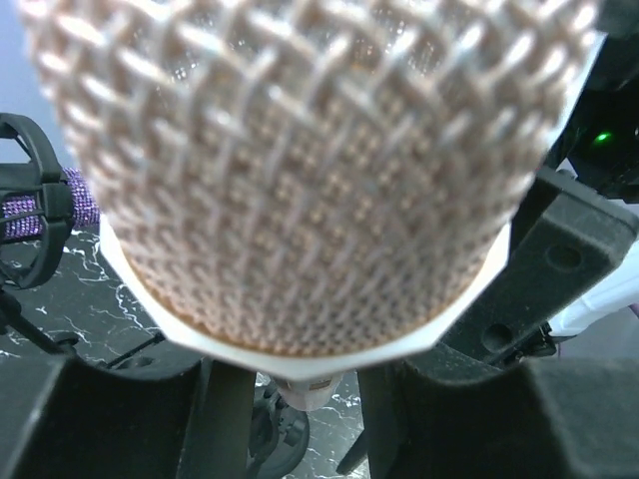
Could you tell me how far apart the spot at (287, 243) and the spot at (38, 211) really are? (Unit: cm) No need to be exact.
The distance separating the spot at (287, 243) and the spot at (38, 211) is roughly 20 cm.
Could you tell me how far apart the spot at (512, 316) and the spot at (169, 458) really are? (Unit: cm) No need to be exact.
The distance separating the spot at (512, 316) and the spot at (169, 458) is roughly 11 cm.
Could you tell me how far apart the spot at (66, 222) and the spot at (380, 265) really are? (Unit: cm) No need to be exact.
The distance separating the spot at (66, 222) and the spot at (380, 265) is roughly 20 cm.
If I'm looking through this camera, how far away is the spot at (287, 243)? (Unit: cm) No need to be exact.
In this image, the depth of the spot at (287, 243) is roughly 6 cm.
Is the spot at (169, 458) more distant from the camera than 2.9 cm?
Yes.
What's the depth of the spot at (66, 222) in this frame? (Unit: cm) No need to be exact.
Measured from the camera, the spot at (66, 222) is 21 cm away.
